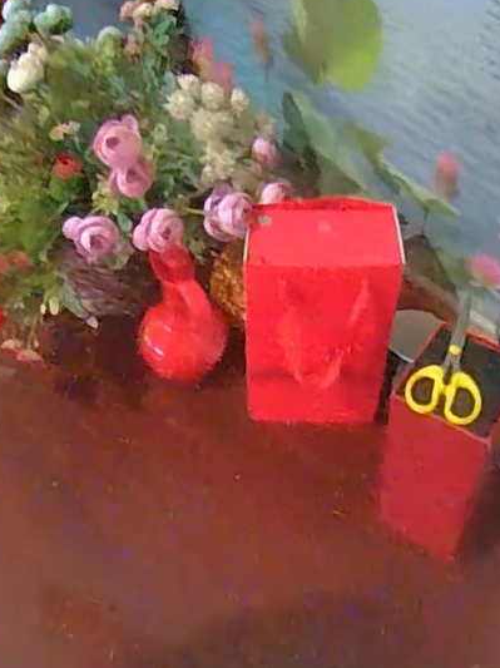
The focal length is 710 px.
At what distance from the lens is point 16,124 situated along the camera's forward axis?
0.84 m

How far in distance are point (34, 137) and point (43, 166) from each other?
3.6cm

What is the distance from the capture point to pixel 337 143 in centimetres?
79.3

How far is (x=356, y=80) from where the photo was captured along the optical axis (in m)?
0.70

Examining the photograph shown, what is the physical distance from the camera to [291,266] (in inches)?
26.85

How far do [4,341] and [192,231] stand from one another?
0.24 metres

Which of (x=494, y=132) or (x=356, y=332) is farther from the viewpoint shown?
(x=356, y=332)

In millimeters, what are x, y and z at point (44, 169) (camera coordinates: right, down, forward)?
(-252, -202, 843)

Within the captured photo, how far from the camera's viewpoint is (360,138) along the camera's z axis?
0.75m

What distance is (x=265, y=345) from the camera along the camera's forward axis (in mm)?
743

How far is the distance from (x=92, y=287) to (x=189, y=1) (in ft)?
1.26

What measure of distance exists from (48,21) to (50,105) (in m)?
0.15

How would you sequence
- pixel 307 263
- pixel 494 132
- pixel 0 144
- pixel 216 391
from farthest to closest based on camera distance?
1. pixel 216 391
2. pixel 0 144
3. pixel 307 263
4. pixel 494 132

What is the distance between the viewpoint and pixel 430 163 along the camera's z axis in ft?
2.24

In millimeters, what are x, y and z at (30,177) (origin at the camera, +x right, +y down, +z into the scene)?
(-269, -193, 844)

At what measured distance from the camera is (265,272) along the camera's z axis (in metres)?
0.69

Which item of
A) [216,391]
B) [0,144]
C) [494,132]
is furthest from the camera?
[216,391]

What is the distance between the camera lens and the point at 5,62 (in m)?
0.89

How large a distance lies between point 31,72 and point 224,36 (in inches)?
9.39

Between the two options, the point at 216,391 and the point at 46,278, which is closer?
the point at 46,278

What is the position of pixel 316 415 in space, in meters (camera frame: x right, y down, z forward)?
(0.077, 0.093, 0.843)

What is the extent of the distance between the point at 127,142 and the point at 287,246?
184mm

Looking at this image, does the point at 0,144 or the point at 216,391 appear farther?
the point at 216,391
